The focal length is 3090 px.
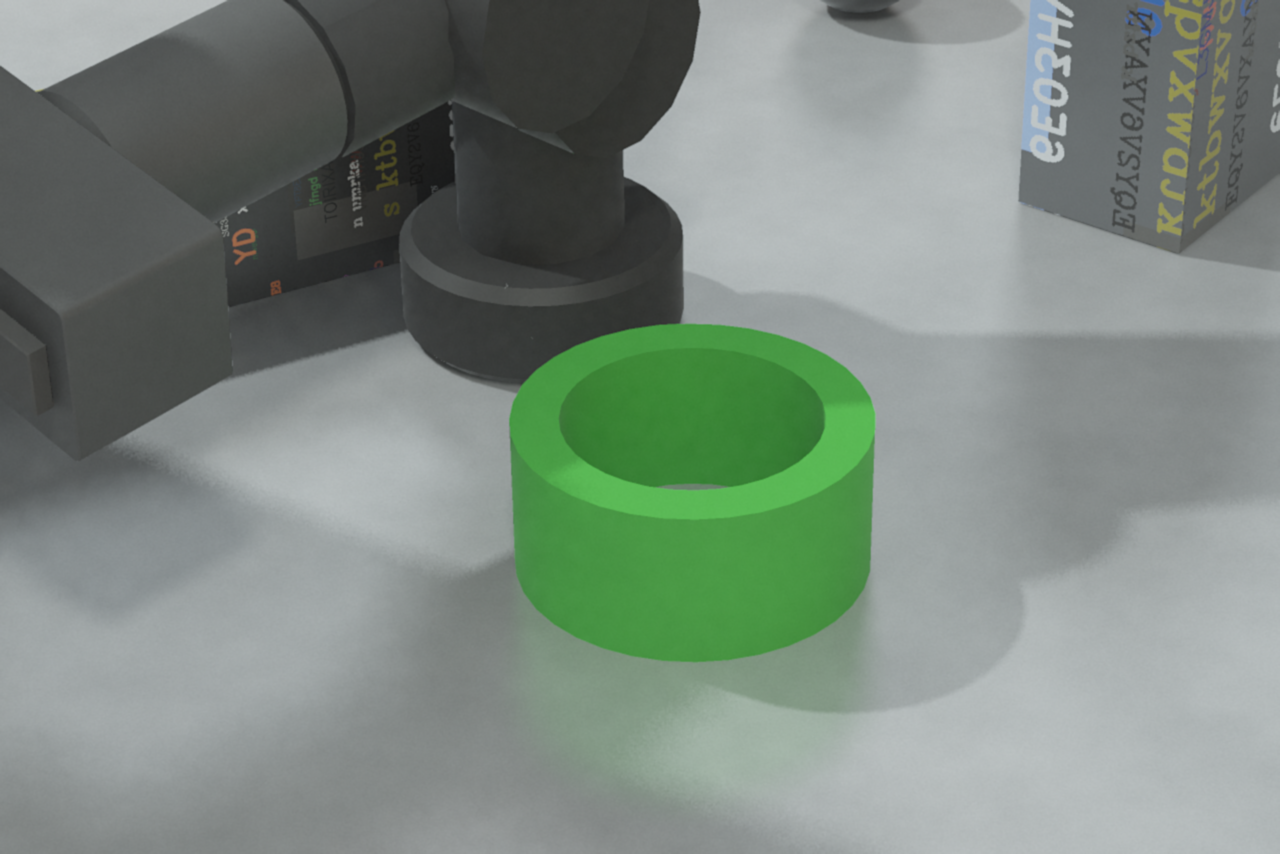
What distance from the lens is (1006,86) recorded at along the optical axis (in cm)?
116.1

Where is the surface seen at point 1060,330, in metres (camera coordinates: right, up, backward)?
(0.137, 0.032, -1.009)

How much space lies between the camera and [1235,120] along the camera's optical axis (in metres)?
1.05

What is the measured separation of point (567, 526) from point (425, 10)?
153mm

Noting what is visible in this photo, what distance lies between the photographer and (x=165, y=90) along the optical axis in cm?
82.9

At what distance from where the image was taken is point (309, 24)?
85.6 cm

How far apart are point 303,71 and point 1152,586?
0.925ft

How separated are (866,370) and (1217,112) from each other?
15.7cm

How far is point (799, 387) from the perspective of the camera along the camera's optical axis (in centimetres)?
89.7

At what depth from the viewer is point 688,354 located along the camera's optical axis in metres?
0.91

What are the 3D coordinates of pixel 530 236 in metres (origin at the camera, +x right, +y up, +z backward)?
(-0.035, 0.060, -0.974)

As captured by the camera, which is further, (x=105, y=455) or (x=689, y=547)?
(x=105, y=455)

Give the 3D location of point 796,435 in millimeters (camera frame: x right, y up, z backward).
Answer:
(46, -2, -906)

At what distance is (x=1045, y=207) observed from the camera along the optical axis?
42.37 inches

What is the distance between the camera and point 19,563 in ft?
2.96

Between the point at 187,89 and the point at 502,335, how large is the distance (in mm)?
173

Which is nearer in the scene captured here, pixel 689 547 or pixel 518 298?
pixel 689 547

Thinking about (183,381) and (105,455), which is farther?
(105,455)

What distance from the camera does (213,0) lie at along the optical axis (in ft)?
4.05

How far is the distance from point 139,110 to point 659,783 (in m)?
0.23

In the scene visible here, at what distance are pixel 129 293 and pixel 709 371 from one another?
205 millimetres
